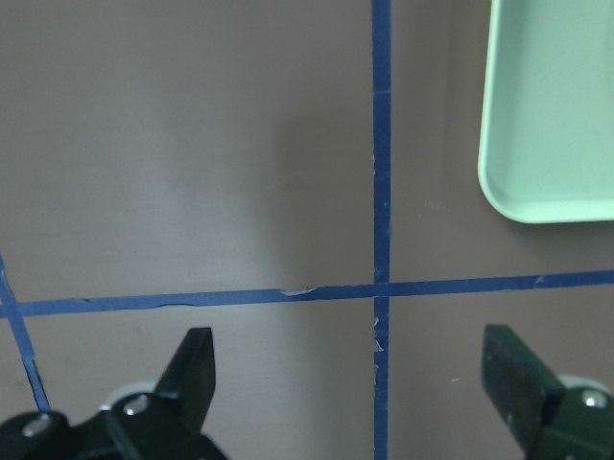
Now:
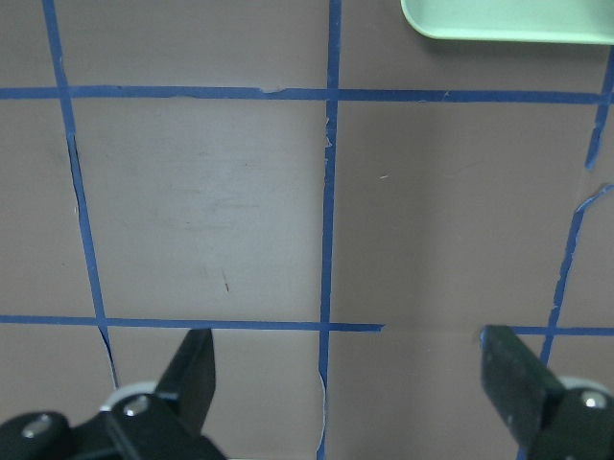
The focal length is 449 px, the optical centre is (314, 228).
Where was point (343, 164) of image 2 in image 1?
[400, 369]
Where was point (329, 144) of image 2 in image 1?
[379, 348]
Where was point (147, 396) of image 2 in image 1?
on the gripper
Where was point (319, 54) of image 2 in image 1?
[362, 243]
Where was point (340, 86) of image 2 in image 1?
[391, 280]
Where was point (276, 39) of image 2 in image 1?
[301, 229]
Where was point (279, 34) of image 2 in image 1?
[305, 223]
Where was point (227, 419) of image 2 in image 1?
out of view
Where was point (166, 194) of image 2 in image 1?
hidden
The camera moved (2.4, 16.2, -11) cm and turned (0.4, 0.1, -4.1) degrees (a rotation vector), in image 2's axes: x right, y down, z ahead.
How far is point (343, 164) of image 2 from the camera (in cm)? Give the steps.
Same point in image 1: (400, 369)
Lens distortion: small
With the camera's turn undone = (400, 369) rotated by (-0.4, -0.1, 4.1) degrees = (389, 378)
Parallax in y = 378 - 164 = 214 px
Pixels from centre = 378 - 228 = 150 px
Depth = (focal length * move down - pixels from centre * move ahead) / parallax = (449 * 16.2 - 150 * (-11)) / 214 = (7273.8 - (-1650)) / 214 = 8923.8 / 214 = 41.7 cm
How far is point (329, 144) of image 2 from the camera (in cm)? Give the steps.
Same point in image 1: (379, 348)
Lens distortion: small
With the camera's turn undone = (379, 348) rotated by (-0.4, -0.1, 4.1) degrees = (369, 356)
Parallax in y = 356 - 144 = 212 px
Pixels from centre = 356 - 228 = 128 px
Depth = (focal length * move down - pixels from centre * move ahead) / parallax = (449 * 16.2 - 128 * (-11)) / 212 = (7273.8 - (-1408)) / 212 = 8681.8 / 212 = 41.0 cm
